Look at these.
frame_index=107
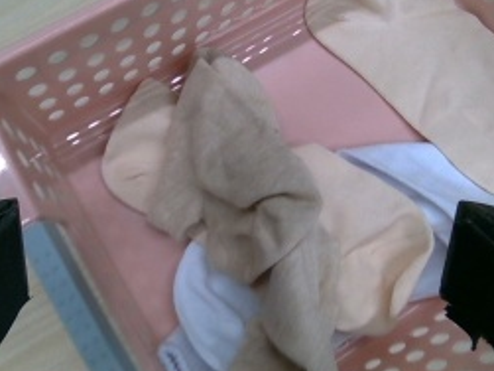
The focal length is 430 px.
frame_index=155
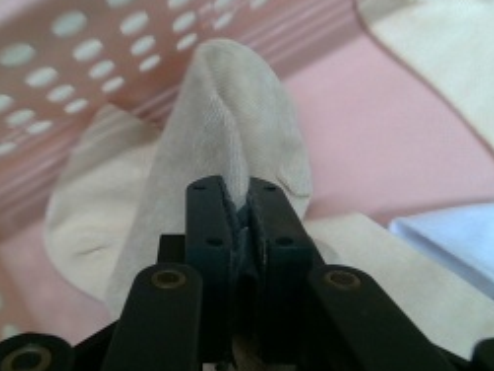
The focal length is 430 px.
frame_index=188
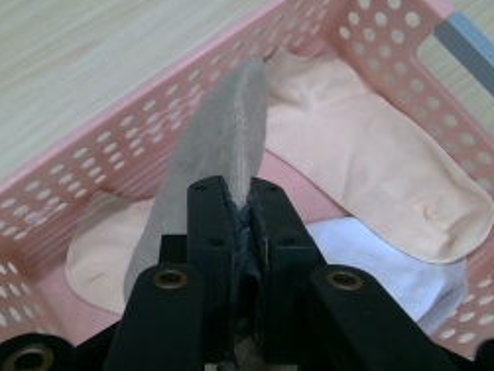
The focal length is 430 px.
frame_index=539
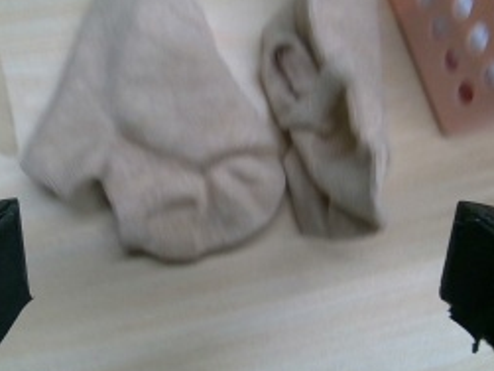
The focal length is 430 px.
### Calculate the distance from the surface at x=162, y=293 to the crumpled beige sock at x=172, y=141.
6.2 centimeters.

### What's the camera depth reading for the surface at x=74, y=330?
15.2 centimeters.

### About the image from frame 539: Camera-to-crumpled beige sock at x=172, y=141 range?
17.7 centimeters.

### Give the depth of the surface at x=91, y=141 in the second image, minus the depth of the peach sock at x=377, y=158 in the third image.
-15.1 centimeters.

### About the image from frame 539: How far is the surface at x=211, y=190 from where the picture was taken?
17.7 centimeters.

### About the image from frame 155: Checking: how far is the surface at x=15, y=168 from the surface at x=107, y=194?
3.8 centimeters.

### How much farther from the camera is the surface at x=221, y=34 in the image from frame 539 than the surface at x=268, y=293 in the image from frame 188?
11.2 centimeters.

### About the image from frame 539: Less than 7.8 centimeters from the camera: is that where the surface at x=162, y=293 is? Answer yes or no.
No.

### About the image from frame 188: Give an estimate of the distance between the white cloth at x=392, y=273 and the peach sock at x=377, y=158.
7.9 centimeters.

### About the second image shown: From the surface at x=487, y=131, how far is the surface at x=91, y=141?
15.2 centimeters.

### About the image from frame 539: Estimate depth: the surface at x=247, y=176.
18.1 centimeters.

